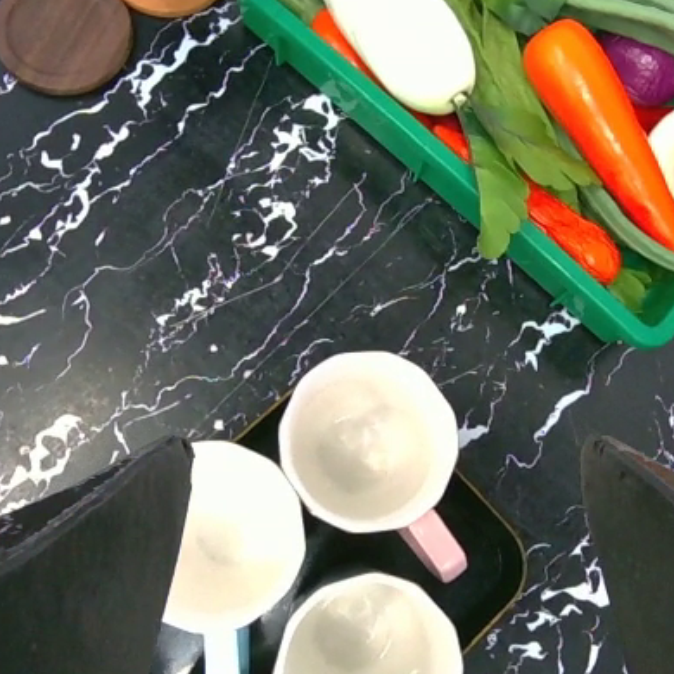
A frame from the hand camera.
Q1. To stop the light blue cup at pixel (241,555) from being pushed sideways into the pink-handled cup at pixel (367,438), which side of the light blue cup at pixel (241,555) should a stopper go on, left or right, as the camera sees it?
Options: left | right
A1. right

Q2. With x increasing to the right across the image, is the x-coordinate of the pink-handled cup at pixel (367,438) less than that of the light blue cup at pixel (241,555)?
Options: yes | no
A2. no

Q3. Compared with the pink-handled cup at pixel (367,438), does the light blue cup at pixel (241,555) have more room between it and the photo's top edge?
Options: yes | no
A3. yes

